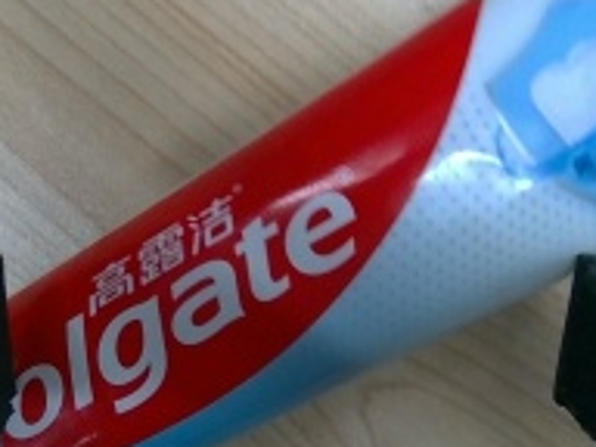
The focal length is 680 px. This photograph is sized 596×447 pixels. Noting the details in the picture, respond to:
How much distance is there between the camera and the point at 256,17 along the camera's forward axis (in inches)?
4.59

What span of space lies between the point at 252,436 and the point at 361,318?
47 millimetres

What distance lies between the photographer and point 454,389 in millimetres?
130

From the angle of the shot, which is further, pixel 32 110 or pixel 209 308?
pixel 32 110

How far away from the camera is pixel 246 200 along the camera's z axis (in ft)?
0.282

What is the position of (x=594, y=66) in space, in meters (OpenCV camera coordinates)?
(0.039, -0.021, 0.095)

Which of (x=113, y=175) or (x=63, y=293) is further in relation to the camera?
(x=113, y=175)

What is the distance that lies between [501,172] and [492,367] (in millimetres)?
47

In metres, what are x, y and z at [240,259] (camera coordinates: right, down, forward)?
(-0.008, 0.005, 0.086)

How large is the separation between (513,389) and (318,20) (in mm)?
76

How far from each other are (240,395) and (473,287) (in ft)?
0.123

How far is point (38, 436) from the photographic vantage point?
0.089 m

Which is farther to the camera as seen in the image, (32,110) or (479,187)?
(32,110)

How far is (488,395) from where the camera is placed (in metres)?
0.130

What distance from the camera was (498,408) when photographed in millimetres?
130

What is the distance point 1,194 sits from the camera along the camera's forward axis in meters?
0.125

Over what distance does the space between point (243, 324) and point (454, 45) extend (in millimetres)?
49

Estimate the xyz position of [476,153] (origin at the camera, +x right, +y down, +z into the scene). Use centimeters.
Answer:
(2.4, -0.9, 9.6)

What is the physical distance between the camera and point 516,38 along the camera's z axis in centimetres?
9.7

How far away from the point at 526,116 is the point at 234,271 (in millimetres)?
45

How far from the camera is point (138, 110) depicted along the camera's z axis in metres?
0.120
